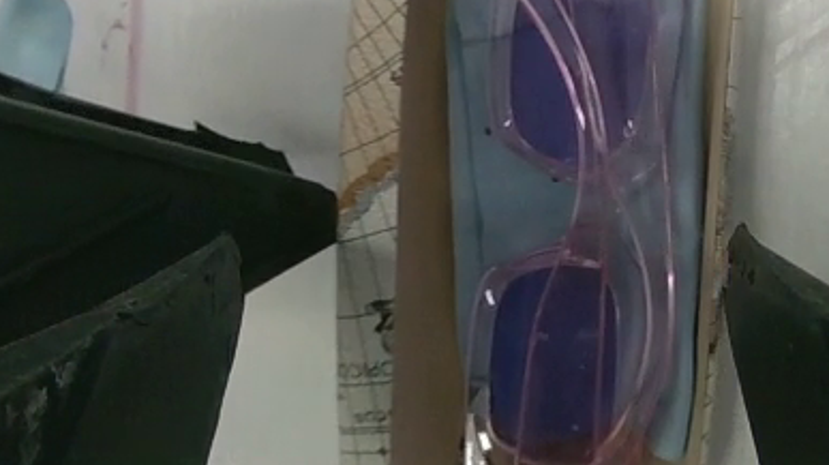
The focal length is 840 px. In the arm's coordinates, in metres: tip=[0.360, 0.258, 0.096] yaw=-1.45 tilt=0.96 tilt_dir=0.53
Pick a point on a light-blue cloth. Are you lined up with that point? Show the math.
Light-blue cloth: at (26, 41)
Where the gripper would land, going straight down: (572, 239)
Error right in the image: about -0.246 m
Error up in the image: about 0.061 m
Image right, in the arm's axes = (cos(yaw), sin(yaw)) = (cos(-1.45), sin(-1.45)) = (0.121, -0.993)
Image up, in the arm's axes = (-sin(yaw), cos(yaw)) = (0.993, 0.121)
Move = error right * image right + error up * image up = -0.246 * (0.121, -0.993) + 0.061 * (0.993, 0.121) = (0.031, 0.252) m
Target = tip + move = (0.360, 0.258) + (0.031, 0.252) = (0.391, 0.510) m
Distance to move = sqrt(0.031^2 + 0.252^2) = 0.254 m
Lined up (within 0.02 m)? 0.254 >= 0.02, so no
